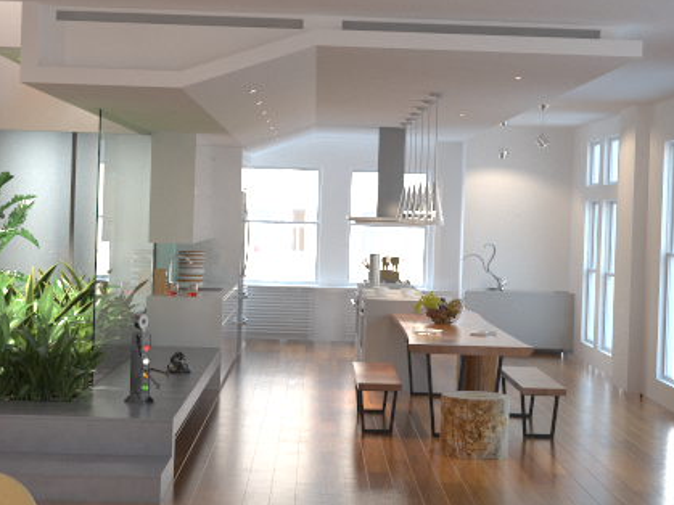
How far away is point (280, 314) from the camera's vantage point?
1780cm

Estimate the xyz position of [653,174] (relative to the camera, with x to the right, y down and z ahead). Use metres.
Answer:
(2.92, -0.72, 13.10)

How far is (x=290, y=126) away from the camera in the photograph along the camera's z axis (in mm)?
14023

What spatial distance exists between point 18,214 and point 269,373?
300 cm

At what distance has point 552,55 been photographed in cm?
792

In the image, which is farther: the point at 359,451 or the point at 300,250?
the point at 300,250

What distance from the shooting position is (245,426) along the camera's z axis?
10588 millimetres

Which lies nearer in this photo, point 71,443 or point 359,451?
point 71,443

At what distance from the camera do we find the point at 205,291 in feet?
44.5

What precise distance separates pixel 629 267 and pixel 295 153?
5.59 m

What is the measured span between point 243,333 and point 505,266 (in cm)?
328

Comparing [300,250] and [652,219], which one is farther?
[300,250]

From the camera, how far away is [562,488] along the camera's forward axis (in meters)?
8.57

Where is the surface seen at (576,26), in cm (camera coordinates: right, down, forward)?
(135, -127, 797)

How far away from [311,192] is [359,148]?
0.82 metres

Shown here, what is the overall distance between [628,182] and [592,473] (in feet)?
16.7

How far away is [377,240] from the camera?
17.9m

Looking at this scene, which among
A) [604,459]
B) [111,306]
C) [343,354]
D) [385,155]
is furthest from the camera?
[343,354]

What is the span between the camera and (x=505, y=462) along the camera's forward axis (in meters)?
9.40

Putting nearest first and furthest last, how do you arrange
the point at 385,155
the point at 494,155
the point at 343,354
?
1. the point at 385,155
2. the point at 343,354
3. the point at 494,155

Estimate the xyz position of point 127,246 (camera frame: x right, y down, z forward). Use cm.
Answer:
(-166, -5, 1135)

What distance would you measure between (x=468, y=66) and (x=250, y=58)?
1542 mm

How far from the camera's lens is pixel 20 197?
12310mm
